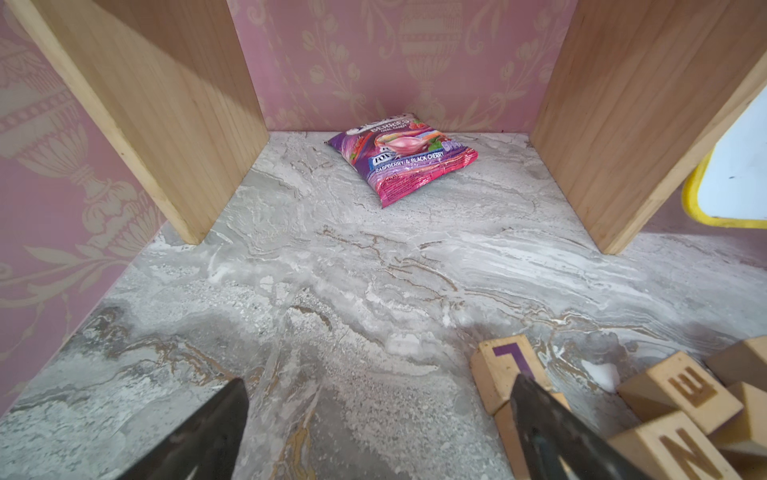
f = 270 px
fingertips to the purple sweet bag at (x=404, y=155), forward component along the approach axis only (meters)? 0.230 m more.
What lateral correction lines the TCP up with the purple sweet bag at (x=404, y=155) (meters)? 0.026 m to the right, roughly.
